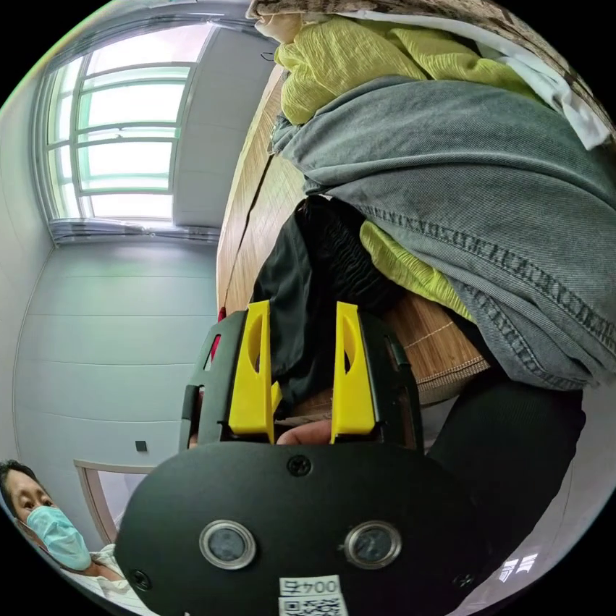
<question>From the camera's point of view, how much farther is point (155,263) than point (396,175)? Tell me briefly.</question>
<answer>By about 2.1 meters.</answer>
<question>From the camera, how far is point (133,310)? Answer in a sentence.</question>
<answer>That's 1.8 meters.</answer>
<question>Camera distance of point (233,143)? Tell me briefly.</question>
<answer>About 1.6 meters.</answer>
